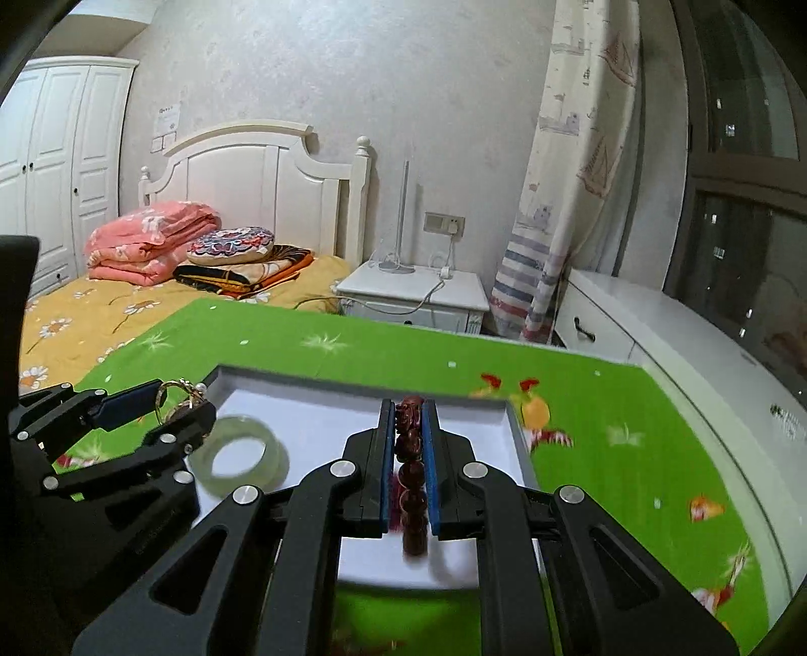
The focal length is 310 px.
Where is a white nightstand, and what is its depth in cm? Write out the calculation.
Pixel: (455, 308)
Edges: (337, 286), (488, 306)
Size in pixels = sqrt((488 - 337)^2 + (306 - 286)^2) = 152 px
True size: about 52.7 cm
Distance = focal length * true size / size in pixels = 310 * 52.7 / 152 = 107.5 cm
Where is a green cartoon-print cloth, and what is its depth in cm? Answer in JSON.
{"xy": [631, 452], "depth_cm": 25.0}
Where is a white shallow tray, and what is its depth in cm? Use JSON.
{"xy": [312, 415], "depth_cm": 27.2}
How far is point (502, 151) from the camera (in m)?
1.121
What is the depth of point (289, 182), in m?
1.248
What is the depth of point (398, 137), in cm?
115.0
